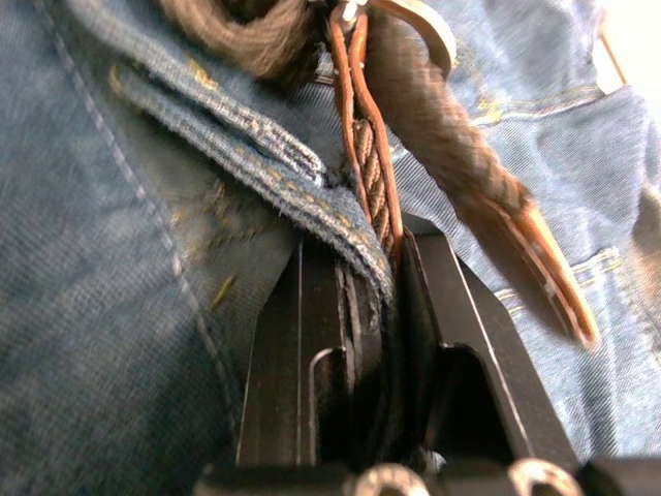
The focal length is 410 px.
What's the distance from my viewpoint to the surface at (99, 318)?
I'd estimate 2.9 inches.

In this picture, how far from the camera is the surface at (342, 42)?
Roughly 3.3 inches.

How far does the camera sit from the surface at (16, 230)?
About 2.8 inches from the camera.

